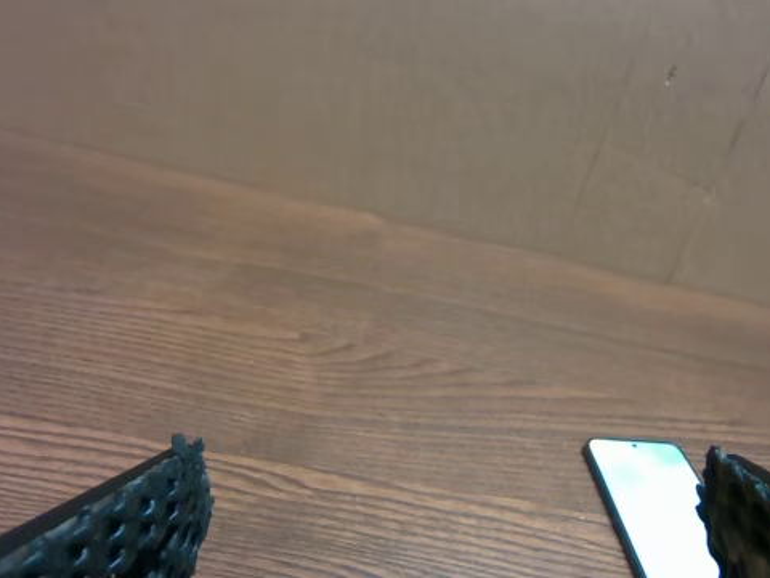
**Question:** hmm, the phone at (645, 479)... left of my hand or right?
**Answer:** right

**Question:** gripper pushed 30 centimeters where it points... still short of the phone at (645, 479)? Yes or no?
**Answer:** No.

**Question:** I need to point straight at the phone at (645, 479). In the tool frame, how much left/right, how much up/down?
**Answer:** Right 12.0 centimeters, down 18.6 centimeters.

